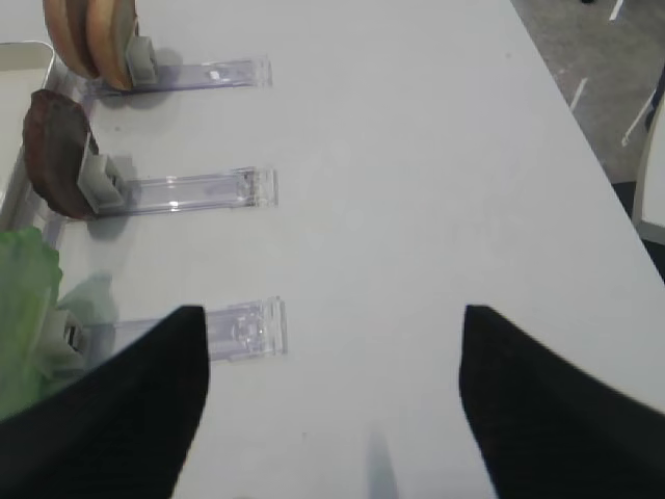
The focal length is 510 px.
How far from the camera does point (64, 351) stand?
1.000 ft

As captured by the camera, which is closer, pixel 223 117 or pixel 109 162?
pixel 109 162

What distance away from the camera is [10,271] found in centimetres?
27.4

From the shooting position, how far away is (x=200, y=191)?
41.4 cm

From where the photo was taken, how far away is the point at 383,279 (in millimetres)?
366

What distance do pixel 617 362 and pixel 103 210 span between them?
1.251 ft

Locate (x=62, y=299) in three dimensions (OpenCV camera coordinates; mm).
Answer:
(-189, 46, 355)

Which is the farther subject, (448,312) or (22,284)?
(448,312)

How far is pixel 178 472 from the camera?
0.104 metres

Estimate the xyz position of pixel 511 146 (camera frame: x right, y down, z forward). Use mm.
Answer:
(154, -76, 445)

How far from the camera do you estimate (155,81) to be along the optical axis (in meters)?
0.484

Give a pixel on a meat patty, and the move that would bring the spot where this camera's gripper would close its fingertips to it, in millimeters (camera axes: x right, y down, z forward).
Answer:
[57, 153], offset (-183, -78, 216)

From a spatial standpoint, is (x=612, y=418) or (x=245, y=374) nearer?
(x=612, y=418)

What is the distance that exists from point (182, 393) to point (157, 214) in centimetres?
31.9

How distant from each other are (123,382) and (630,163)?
5.701 ft

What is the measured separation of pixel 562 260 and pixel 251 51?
35.8 cm

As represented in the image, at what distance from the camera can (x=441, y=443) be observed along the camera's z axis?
0.984 feet

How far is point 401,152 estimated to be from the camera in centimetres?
44.0
